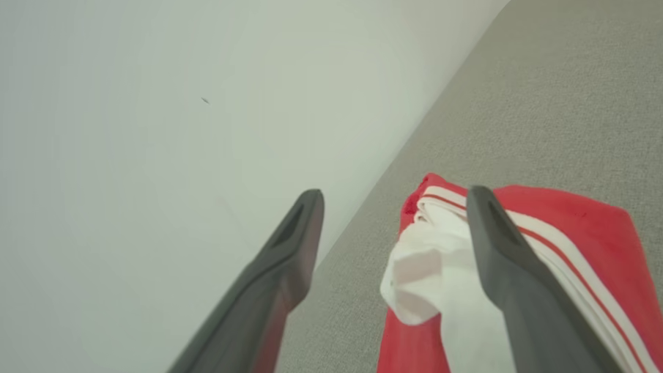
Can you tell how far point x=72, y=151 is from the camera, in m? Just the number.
0.372

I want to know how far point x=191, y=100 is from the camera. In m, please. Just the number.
0.429

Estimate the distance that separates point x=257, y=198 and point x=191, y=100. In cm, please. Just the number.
14.6

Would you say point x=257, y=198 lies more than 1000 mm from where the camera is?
Nope.

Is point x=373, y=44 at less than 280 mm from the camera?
Nope.

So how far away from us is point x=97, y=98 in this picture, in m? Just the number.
0.378

